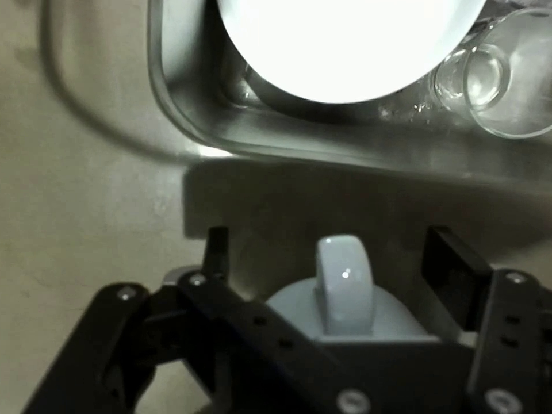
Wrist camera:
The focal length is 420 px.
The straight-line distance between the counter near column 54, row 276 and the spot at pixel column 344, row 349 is 15 centimetres.
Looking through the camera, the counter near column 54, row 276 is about 19 centimetres away.
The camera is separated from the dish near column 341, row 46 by 26 centimetres.
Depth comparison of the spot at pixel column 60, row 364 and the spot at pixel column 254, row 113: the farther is the spot at pixel column 254, row 113.
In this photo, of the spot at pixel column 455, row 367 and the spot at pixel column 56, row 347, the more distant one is the spot at pixel column 56, row 347.
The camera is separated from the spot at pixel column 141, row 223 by 18 centimetres.
